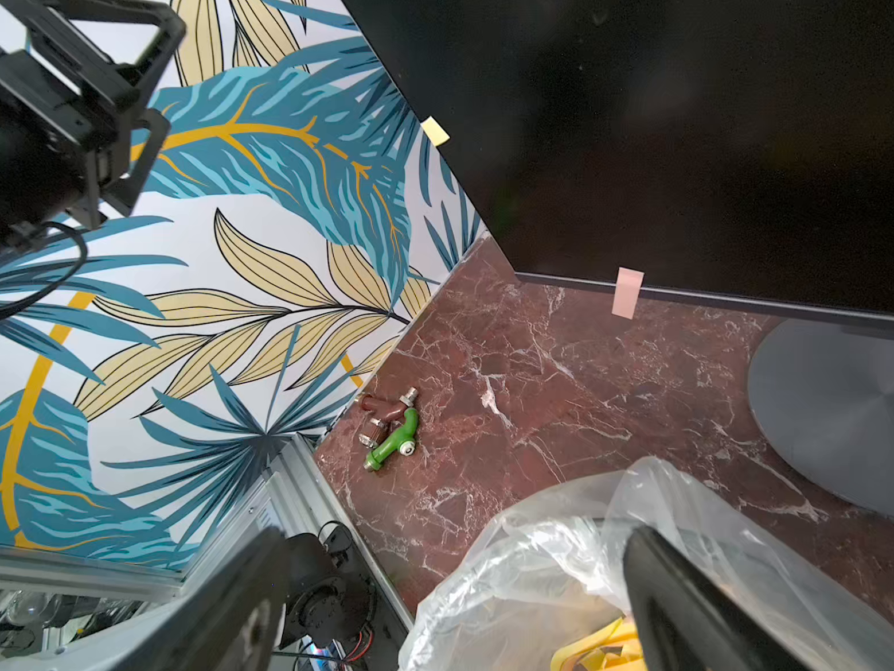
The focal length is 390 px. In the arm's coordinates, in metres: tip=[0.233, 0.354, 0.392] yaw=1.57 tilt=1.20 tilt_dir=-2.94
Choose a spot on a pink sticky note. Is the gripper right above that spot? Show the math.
Pink sticky note: at (630, 279)
Where the gripper would land: (639, 635)
Gap right in the picture ≈ 0.075 m (as if seen from straight overhead; perspective puts the point's pixel left of the landing spot)
Gap up in the picture ≈ 0.219 m
Picture right, in the arm's axes = (cos(yaw), sin(yaw)) = (cos(1.57), sin(1.57)) = (0.001, 1.000)
Picture up, in the arm's axes = (-sin(yaw), cos(yaw)) = (-1.000, 0.001)
Move = gap right × picture right + gap up × picture up = 0.075 × (0.001, 1.000) + 0.219 × (-1.000, 0.001) = (-0.219, 0.075) m
Target = tip + move = (0.233, 0.354) + (-0.219, 0.075) = (0.014, 0.429) m
Distance to move = √((-0.219)² + 0.075²) = 0.231 m
Lined up (within 0.02 m)? 0.231 ≥ 0.02, so no
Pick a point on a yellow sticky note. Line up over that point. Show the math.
Yellow sticky note: at (431, 128)
Where the gripper would land: (639, 635)
Gap right in the picture ≈ -0.030 m
Gap up in the picture ≈ 0.260 m
Picture right, in the arm's axes = (cos(yaw), sin(yaw)) = (cos(1.57), sin(1.57)) = (0.001, 1.000)
Picture up, in the arm's axes = (-sin(yaw), cos(yaw)) = (-1.000, 0.001)
Move = gap right × picture right + gap up × picture up = -0.030 × (0.001, 1.000) + 0.260 × (-1.000, 0.001) = (-0.260, -0.030) m
Target = tip + move = (0.233, 0.354) + (-0.260, -0.030) = (-0.027, 0.324) m
Distance to move = √((-0.260)² + (-0.030)²) = 0.262 m
Lined up before moving (within 0.02 m)? 0.262 ≥ 0.02, so no
